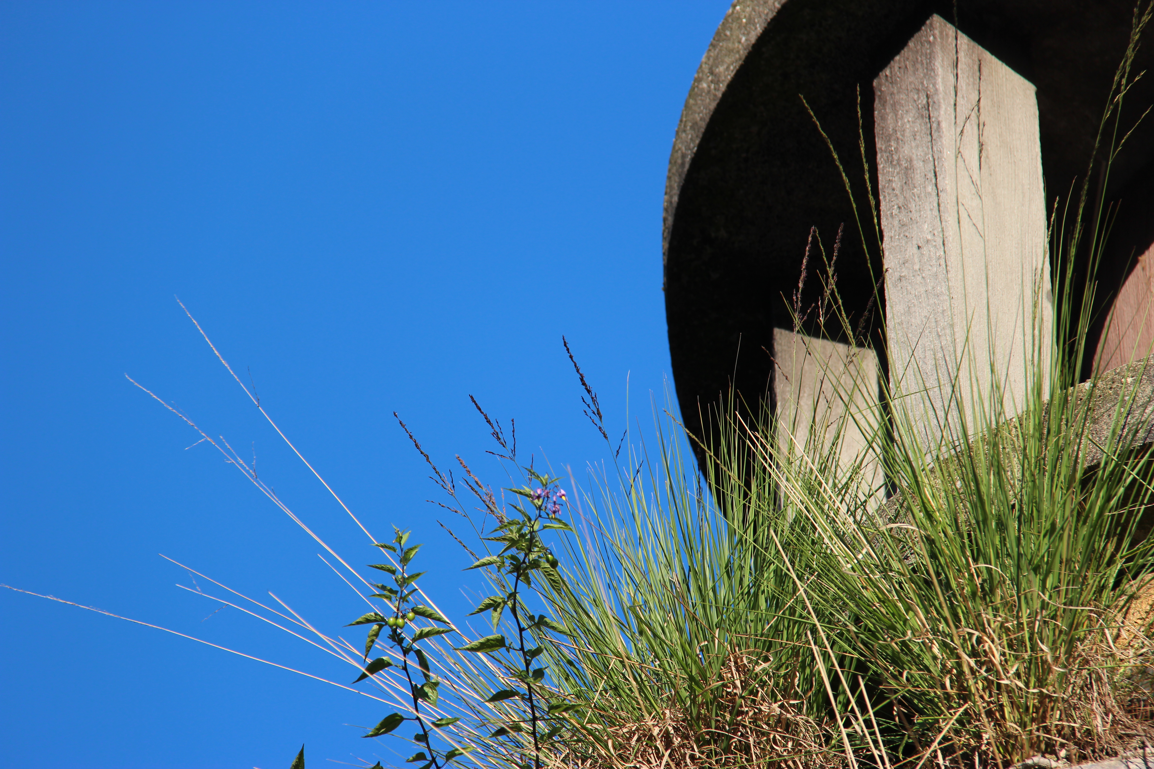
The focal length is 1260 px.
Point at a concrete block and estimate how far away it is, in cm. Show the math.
Position in the image: (960, 231)
Edge pixels: (939, 16), (957, 435)
Span in the image = √((957 − 939)² + (435 − 16)²) = 419 px
Actual span ≈ 40.0 cm
Depth = focal length × actual span ÷ span in the image = 1260 × 40.0 ÷ 419 = 120.3 cm
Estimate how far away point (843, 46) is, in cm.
135.1
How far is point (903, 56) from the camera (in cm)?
128.2
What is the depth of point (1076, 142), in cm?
153.1
